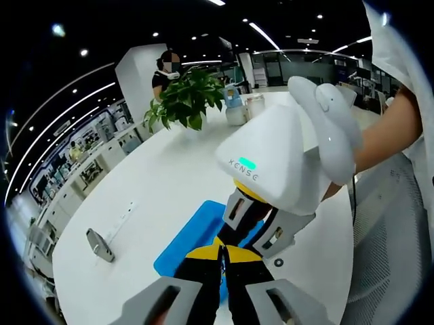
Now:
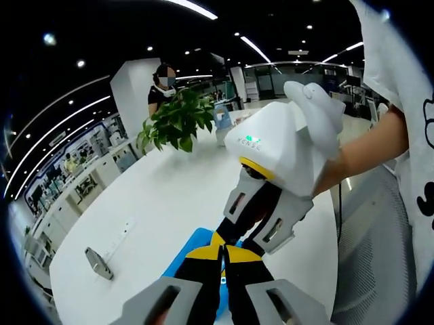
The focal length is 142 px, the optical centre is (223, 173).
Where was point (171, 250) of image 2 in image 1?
[177, 228]
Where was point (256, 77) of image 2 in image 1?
[265, 63]
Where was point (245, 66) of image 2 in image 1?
[254, 52]
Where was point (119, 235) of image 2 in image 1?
[123, 215]
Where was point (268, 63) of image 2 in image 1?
[277, 50]
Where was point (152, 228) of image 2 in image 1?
[158, 206]
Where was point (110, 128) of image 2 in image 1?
[115, 115]
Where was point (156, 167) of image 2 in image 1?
[163, 147]
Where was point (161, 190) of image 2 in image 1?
[167, 168]
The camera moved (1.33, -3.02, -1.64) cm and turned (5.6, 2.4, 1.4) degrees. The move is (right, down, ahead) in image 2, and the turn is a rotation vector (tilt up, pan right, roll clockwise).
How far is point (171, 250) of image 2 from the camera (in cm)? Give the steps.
Match in image 1: (177, 228)
Lens distortion: too large to triangulate
Depth ≈ 29.5 cm
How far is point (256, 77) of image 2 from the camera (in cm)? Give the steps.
Match in image 1: (265, 63)
Lens distortion: too large to triangulate
Depth ≈ 425.3 cm
